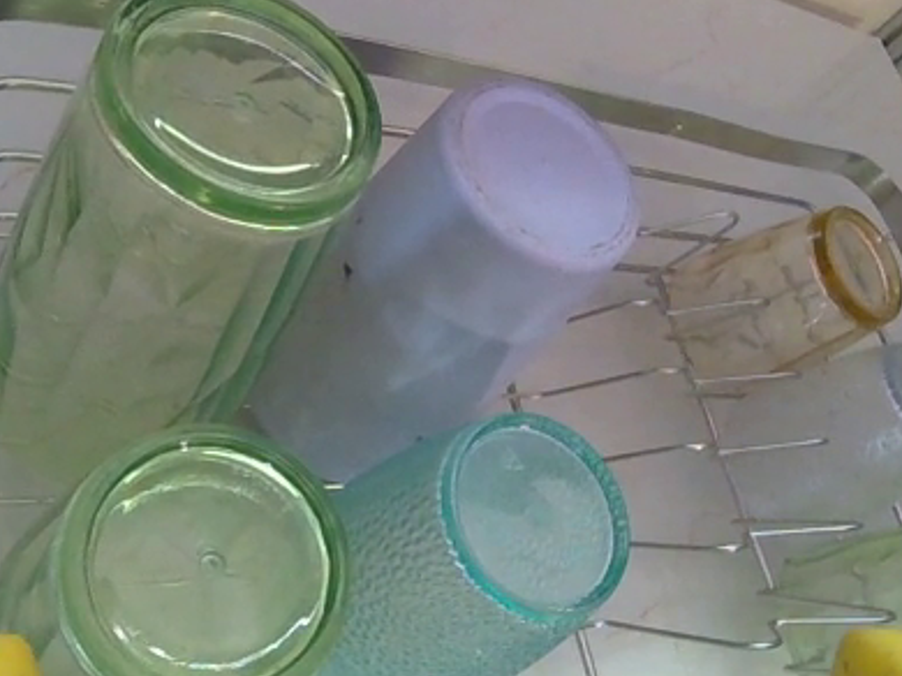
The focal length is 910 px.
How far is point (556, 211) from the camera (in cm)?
22.4
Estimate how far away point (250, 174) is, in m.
0.178
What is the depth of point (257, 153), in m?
0.182
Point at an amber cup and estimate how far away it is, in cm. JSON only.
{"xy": [812, 278], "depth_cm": 37.8}
